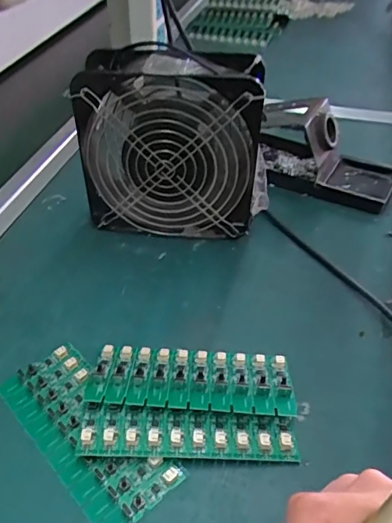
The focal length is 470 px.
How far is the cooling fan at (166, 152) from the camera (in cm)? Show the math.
Edges: (166, 44), (166, 235)
Physical span ~ 17.1 cm
Apparent span = 235 - 44 = 191 px
Distance = focal length * physical span / apparent span = 470 * 17.1 / 191 = 42.1 cm
